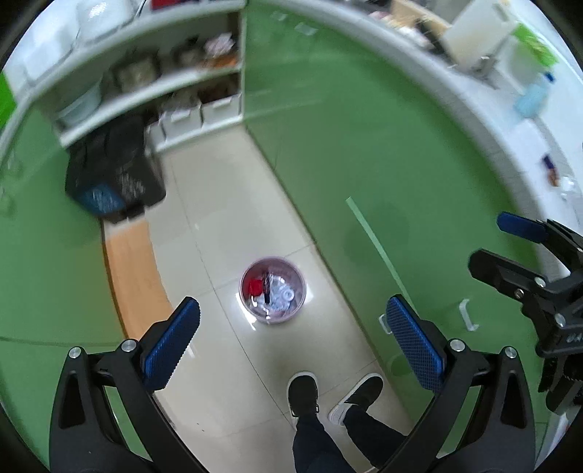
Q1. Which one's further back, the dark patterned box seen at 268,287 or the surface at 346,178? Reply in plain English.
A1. The dark patterned box seen at 268,287.

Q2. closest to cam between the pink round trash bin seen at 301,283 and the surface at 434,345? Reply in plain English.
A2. Closer: the surface at 434,345

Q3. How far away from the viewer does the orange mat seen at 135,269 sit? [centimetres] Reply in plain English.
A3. Estimated at 81.5 cm.

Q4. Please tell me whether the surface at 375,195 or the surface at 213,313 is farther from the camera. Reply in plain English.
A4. The surface at 213,313 is further.

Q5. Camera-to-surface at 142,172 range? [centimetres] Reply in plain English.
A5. Maybe 73.1 cm.

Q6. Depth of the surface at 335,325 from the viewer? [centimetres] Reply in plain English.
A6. About 84.7 cm from the camera.

